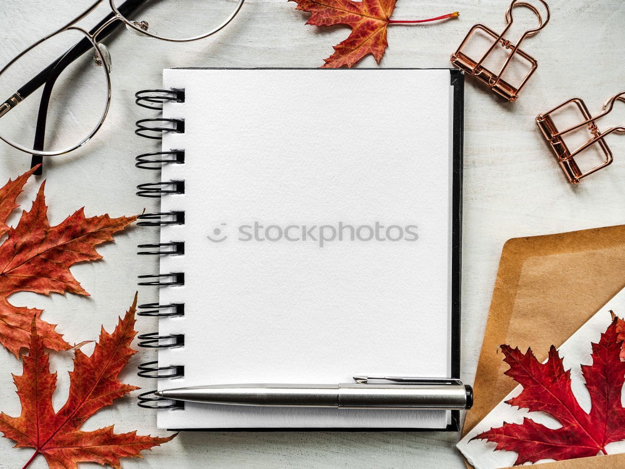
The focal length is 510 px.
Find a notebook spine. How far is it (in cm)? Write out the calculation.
Pixel: (162, 247)
Opposite edges: (159, 89), (159, 407)
Span in pixels = 407 - 89 = 318 px
True span ~ 14.4 cm
Distance = focal length * true span / span in pixels = 510 * 14.4 / 318 = 23.1 cm
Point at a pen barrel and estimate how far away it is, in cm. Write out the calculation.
Pixel: (405, 396)
Opposite edges: (339, 396), (472, 399)
Span in pixels = sqrt((472 - 339)**2 + (399 - 396)**2) = 133 px
True span ~ 5.7 cm
Distance = focal length * true span / span in pixels = 510 * 5.7 / 133 = 21.9 cm
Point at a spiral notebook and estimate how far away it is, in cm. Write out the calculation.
Pixel: (304, 236)
Opposite edges: (277, 429), (327, 71)
Span in pixels = sqrt((327 - 277)**2 + (429 - 71)**2) = 361 px
True span ~ 16.2 cm
Distance = focal length * true span / span in pixels = 510 * 16.2 / 361 = 22.9 cm
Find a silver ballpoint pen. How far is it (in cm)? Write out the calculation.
Pixel: (338, 393)
Opposite edges: (155, 393), (470, 393)
Span in pixels = 470 - 155 = 315 px
True span ~ 13.4 cm
Distance = focal length * true span / span in pixels = 510 * 13.4 / 315 = 21.7 cm
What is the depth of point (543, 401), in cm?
22.6
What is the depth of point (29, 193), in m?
0.243
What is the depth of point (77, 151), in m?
0.243
